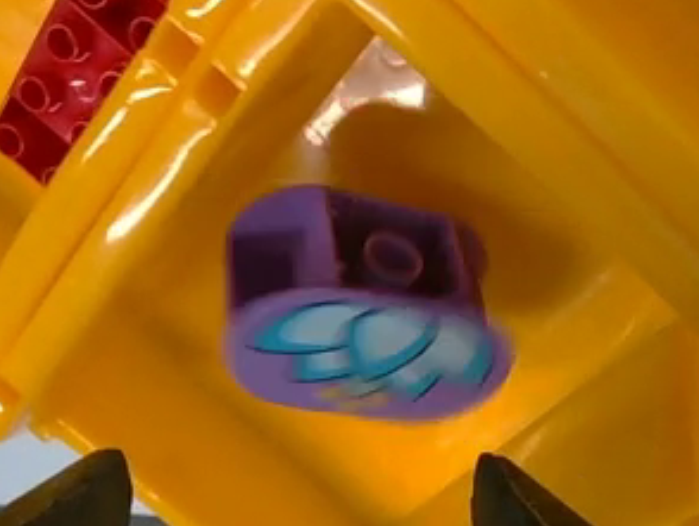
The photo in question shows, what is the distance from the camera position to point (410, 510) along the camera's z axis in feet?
0.890

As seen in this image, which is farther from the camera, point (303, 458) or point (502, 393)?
point (303, 458)

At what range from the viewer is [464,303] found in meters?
0.193

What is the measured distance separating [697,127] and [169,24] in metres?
0.082

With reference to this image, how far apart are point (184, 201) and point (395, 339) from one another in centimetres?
5.3

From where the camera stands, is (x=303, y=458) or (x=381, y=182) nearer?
(x=381, y=182)

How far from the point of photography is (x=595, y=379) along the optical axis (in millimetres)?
233

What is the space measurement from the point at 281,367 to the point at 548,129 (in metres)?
0.082

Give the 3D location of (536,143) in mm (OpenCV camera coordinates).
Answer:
(27, -17, 140)

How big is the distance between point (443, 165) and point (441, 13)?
3.55 inches

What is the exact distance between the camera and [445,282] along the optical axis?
0.198 m

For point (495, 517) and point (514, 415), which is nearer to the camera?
point (495, 517)

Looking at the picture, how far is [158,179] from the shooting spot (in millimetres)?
164

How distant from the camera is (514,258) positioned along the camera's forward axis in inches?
9.06

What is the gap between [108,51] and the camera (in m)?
0.222

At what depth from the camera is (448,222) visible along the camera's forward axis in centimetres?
21.1

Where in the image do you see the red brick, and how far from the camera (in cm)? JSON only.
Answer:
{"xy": [77, 58], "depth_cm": 22.2}

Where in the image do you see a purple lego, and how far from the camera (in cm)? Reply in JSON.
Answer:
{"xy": [364, 298], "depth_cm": 18.5}

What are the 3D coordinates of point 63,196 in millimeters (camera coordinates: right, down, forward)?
(-53, -12, 174)
